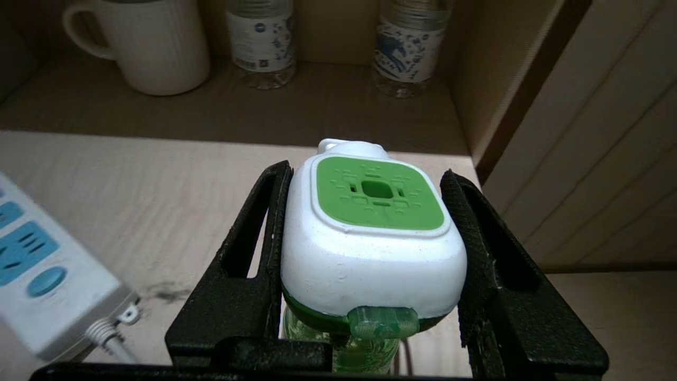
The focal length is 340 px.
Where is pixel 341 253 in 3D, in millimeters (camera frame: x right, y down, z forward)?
(0, 13, 72)

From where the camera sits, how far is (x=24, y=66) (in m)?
0.37

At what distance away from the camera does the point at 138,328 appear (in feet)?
0.70

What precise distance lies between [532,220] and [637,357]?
0.58 metres

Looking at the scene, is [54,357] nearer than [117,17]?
Yes

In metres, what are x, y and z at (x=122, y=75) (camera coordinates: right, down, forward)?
(-0.249, -0.133, 0.388)

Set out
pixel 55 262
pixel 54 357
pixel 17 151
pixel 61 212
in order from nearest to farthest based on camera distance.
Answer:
pixel 54 357, pixel 55 262, pixel 61 212, pixel 17 151

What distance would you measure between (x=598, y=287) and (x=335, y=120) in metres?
1.22

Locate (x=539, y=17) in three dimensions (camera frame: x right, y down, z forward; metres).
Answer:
(0.135, -0.118, 0.230)

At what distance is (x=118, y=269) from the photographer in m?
0.24

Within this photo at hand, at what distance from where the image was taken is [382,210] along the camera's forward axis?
8.2cm

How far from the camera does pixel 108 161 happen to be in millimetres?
304

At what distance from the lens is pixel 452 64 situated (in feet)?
1.30

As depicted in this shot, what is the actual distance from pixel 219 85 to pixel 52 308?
0.27 m

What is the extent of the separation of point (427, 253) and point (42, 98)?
44.9cm

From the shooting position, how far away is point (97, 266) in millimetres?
210

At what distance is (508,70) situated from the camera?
269mm

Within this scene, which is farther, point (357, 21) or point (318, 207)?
point (357, 21)

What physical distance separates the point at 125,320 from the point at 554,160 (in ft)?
2.44

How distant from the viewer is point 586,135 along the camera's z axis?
2.040 ft

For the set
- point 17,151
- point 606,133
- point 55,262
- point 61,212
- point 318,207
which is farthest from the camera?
point 606,133

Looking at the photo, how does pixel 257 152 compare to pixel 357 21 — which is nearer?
pixel 257 152

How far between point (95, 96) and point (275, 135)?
0.671 feet
